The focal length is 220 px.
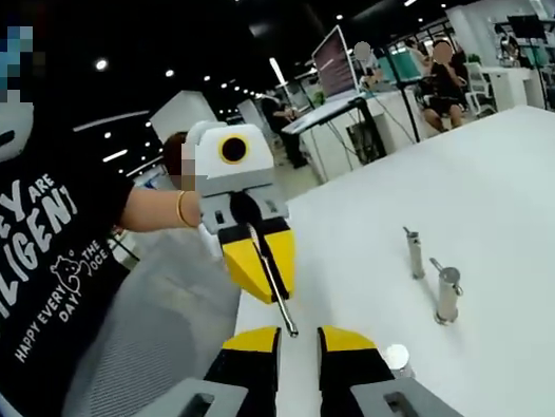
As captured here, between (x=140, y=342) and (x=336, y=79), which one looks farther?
(x=336, y=79)

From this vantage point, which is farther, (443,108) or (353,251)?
(443,108)

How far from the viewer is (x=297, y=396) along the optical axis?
0.164m

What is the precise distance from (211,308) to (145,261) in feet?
0.456

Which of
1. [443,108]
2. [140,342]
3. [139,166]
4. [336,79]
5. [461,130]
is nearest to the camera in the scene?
[140,342]

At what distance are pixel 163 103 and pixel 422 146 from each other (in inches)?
198.33

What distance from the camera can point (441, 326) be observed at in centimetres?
15.0

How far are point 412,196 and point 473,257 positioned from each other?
185 mm

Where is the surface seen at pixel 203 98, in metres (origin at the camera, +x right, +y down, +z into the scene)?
(-1.735, -2.580, 4.560)

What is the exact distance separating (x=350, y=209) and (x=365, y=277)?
18.6 cm

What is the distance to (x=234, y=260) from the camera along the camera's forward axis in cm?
13.6

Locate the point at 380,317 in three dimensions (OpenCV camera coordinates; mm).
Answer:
(111, 116, 202)

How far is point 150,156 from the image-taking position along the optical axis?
14.269ft

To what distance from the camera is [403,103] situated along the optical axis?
1612mm

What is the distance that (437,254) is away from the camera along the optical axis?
22.4cm

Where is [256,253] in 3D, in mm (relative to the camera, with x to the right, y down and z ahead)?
(-13, 29, 142)

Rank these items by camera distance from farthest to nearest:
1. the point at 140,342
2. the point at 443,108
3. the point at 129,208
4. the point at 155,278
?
the point at 443,108 → the point at 129,208 → the point at 155,278 → the point at 140,342

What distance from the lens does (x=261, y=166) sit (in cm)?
21.0

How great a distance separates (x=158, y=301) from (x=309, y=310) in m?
0.224

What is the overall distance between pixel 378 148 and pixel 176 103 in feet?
14.569

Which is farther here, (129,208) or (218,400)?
(129,208)

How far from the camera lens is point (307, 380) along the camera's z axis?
0.176m

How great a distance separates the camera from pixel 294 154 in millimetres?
3716
